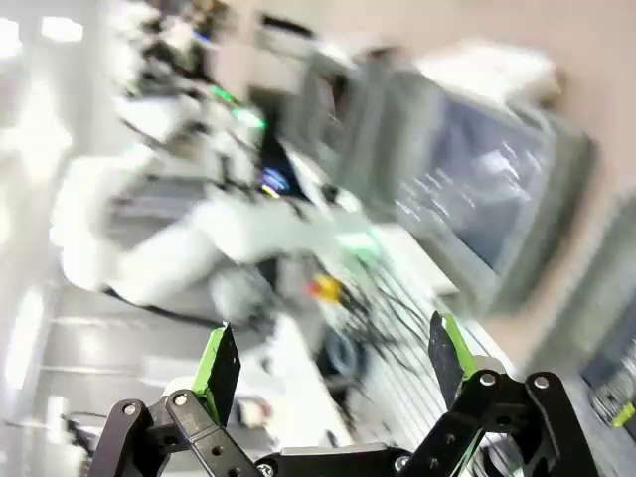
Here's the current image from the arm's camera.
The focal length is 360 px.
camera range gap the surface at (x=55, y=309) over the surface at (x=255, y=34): 4.3 feet
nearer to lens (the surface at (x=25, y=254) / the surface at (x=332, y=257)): the surface at (x=332, y=257)
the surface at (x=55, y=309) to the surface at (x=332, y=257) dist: 10.7 feet
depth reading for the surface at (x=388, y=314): 2.8 feet
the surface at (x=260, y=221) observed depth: 2.6 feet
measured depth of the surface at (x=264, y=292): 8.6 feet
